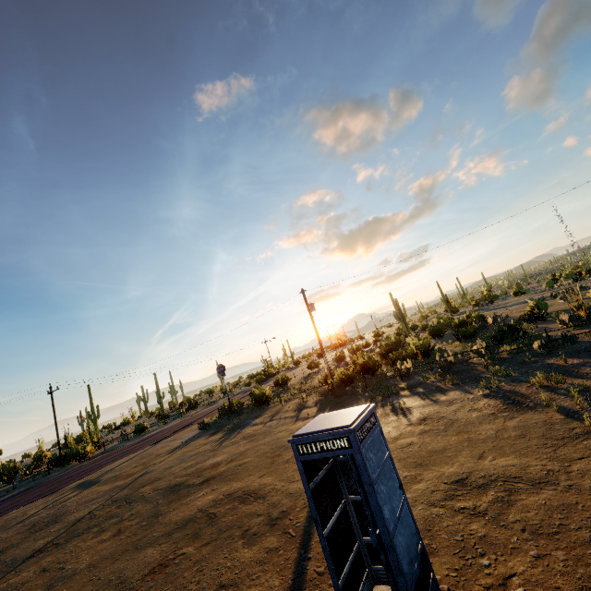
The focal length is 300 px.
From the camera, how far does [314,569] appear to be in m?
5.41

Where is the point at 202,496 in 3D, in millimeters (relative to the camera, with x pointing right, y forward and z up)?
(-3317, 10562, -7179)

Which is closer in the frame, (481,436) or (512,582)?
(512,582)

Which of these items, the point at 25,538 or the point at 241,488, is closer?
the point at 241,488

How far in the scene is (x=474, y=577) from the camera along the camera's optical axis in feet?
14.0

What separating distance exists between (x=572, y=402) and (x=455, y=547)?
6600 mm

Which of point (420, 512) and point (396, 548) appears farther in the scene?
point (420, 512)

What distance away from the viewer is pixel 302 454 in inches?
159

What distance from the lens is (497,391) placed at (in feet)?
37.5

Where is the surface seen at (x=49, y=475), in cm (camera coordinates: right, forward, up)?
(-2299, 2761, -1678)

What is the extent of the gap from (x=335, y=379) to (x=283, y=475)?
1233cm

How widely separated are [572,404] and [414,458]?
478 centimetres

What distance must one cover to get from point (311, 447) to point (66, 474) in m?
30.6

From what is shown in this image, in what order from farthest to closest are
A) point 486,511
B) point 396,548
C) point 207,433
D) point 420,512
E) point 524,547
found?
point 207,433 > point 420,512 > point 486,511 > point 524,547 > point 396,548

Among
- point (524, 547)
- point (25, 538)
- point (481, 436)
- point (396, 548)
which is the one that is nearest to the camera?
point (396, 548)

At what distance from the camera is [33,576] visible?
346 inches

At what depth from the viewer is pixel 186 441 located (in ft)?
69.1

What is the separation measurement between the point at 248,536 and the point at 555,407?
29.1ft

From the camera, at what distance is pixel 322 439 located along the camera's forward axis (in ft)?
12.8

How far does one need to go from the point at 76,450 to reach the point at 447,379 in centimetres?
3480

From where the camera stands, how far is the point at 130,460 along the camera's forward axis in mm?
21391

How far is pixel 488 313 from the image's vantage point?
4612 cm

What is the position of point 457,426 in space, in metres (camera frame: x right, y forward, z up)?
(5.23, 9.53, -4.21)
